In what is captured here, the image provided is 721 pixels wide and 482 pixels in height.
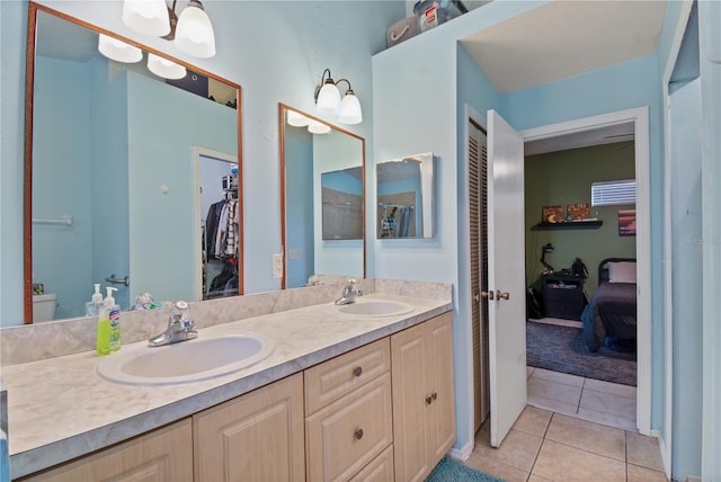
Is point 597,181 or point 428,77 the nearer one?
point 428,77

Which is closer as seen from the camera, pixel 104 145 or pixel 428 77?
pixel 104 145

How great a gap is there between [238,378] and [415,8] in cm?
235

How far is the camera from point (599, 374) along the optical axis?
9.50 ft

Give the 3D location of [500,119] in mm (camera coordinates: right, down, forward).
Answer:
(843, -728, 1960)

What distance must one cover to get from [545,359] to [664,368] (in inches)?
59.1

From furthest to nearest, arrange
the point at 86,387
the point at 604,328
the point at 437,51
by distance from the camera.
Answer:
the point at 604,328 → the point at 437,51 → the point at 86,387

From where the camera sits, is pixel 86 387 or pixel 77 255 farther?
pixel 77 255

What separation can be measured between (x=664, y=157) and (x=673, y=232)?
1.70ft

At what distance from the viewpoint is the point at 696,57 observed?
1.36 m

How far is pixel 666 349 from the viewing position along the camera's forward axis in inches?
67.1

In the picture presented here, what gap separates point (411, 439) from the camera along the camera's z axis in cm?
148

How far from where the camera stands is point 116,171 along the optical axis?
113 centimetres

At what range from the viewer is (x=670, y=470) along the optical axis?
1609 mm

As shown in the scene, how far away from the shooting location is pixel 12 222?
35.9 inches

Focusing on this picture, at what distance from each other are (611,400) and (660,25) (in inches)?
96.7

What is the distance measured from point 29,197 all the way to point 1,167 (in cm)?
10

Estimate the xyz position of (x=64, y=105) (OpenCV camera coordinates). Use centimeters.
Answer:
(-92, -42, 101)

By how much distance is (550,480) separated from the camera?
5.41 feet

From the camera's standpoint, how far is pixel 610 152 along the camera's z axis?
4965mm

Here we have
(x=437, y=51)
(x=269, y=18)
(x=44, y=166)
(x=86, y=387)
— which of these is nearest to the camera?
(x=86, y=387)

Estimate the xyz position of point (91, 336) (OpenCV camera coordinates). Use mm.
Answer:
(-844, 299, 1024)

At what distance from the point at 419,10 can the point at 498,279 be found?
1729 millimetres
